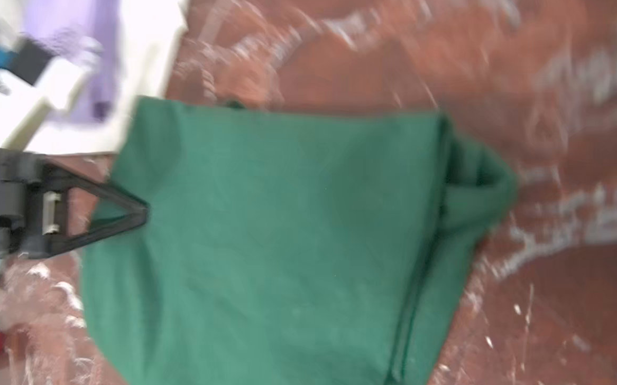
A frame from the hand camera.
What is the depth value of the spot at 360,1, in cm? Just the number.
26.2
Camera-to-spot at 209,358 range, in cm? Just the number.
22.4
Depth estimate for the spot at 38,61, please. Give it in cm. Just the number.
22.9
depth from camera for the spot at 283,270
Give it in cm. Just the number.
21.3
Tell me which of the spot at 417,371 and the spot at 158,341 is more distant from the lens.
spot at 158,341
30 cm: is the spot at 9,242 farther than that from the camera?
No.
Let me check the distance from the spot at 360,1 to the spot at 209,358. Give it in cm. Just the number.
24.7
